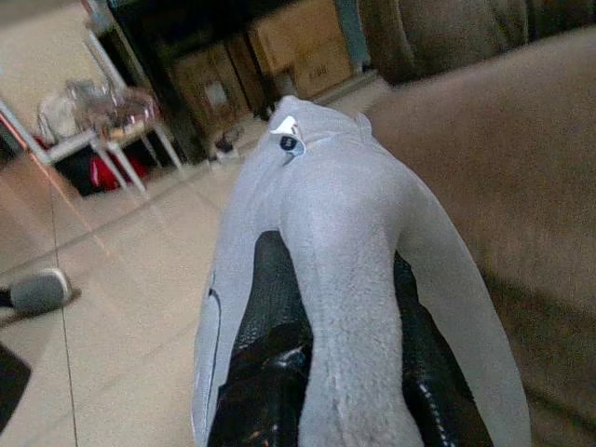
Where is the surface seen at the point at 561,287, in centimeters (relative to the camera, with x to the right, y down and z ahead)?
(16.5, 4.2, 23.7)

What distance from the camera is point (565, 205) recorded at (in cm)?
24.9

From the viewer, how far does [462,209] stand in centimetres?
29.7

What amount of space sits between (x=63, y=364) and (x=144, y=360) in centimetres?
24.4

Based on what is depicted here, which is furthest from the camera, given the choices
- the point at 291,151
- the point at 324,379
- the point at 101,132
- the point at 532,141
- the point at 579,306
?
the point at 101,132

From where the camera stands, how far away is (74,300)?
1.117 meters

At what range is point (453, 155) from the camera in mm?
334

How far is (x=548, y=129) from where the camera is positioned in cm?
29.8

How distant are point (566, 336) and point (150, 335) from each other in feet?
2.824

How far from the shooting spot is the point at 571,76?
13.51 inches

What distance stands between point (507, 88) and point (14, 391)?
3.816 feet

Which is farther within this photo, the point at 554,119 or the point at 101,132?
the point at 101,132

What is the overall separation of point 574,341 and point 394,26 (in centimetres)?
45.9

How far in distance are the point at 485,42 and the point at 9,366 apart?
1225mm

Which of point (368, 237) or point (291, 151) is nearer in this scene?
point (368, 237)

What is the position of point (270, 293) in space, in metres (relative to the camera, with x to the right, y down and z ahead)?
(-0.005, 0.012, 0.064)

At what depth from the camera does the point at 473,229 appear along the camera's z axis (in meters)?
0.286

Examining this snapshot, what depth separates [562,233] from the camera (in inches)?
9.54

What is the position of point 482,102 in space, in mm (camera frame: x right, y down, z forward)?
(180, -116, 367)

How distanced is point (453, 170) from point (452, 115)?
0.087 meters

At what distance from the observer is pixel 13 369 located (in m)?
0.928

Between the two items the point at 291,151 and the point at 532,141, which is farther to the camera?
the point at 532,141

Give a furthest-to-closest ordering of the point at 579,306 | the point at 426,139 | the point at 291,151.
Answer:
the point at 426,139 > the point at 579,306 > the point at 291,151
